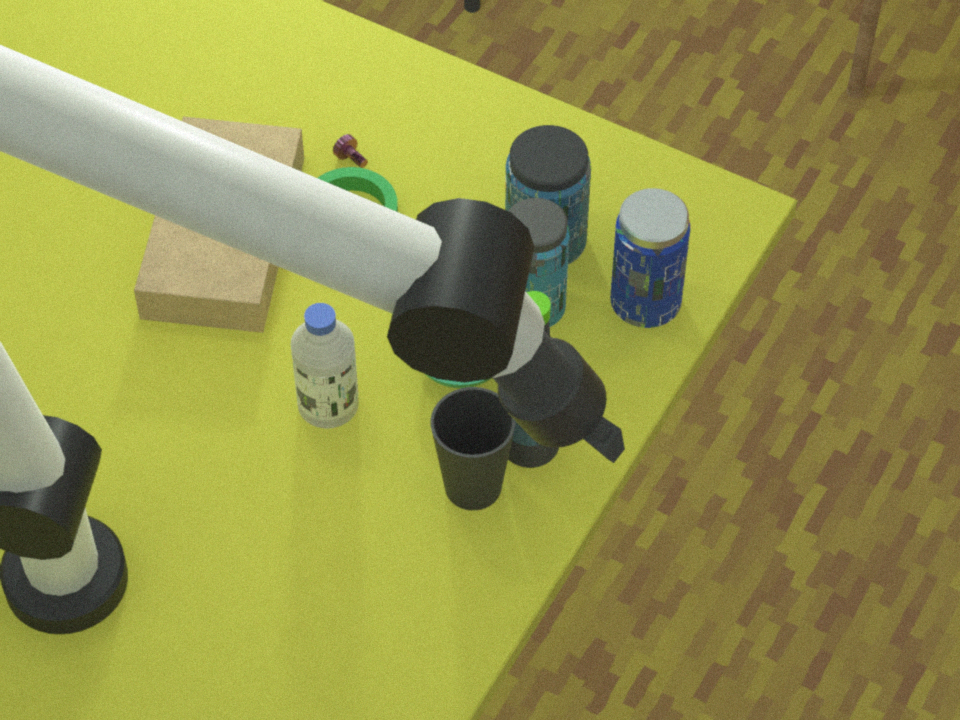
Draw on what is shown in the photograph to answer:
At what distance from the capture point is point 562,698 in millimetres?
3145

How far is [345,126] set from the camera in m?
2.517

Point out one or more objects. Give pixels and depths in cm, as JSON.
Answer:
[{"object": "bolt", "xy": [349, 150], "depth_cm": 247.0}, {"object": "bottle", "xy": [324, 368], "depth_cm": 219.8}]

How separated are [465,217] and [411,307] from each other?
83 mm

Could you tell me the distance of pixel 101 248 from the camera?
2417 millimetres

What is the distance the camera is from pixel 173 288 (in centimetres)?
232.2

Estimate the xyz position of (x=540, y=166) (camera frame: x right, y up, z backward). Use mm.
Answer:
(61, 196, -2297)

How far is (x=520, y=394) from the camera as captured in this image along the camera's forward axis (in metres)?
1.708

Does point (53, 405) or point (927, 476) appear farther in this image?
point (927, 476)

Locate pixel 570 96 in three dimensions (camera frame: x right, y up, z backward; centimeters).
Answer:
(15.1, 44.0, -379.4)

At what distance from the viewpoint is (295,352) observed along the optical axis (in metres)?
2.206

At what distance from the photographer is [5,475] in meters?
1.965

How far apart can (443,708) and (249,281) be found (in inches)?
19.85

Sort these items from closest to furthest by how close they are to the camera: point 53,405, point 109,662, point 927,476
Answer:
1. point 109,662
2. point 53,405
3. point 927,476

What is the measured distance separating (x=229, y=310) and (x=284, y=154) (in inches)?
7.95

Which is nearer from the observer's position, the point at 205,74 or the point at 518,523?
the point at 518,523

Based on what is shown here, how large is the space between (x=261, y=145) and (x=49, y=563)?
568 mm

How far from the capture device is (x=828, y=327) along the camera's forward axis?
351.5 cm
